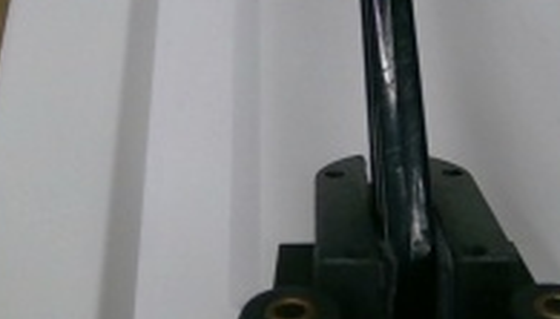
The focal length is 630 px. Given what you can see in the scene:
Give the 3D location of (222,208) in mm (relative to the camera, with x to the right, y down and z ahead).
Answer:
(-14, 13, 164)

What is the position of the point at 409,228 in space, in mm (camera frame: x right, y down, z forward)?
(17, 9, 79)

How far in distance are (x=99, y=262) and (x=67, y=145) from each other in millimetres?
37

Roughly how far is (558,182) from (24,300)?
0.129 meters

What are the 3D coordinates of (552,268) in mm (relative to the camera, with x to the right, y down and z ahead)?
(56, 22, 123)

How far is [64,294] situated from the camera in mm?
155

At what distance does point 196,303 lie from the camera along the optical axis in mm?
152

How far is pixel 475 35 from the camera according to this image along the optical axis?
6.41 inches

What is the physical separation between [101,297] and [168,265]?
18mm

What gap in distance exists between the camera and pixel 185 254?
162mm

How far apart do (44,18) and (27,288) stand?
0.082 m

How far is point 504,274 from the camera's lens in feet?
0.230

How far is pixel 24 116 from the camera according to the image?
0.181 m

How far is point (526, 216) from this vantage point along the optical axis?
0.132 metres

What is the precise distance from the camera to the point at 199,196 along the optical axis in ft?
0.549

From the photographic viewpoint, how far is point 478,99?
155mm

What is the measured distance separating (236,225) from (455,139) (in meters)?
0.059

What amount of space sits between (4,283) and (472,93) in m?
0.126
